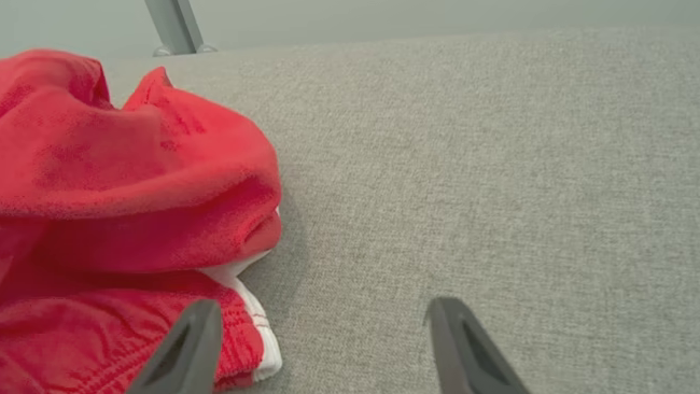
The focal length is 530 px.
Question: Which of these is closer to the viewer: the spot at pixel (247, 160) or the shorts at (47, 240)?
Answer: The shorts at (47, 240).

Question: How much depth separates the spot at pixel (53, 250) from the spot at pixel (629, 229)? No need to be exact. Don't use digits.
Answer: Sixty-one millimetres.

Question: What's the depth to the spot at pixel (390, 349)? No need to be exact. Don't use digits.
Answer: One hundred sixty-three millimetres.

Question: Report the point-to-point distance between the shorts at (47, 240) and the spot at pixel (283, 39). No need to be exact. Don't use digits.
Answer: Six hundred eleven millimetres.

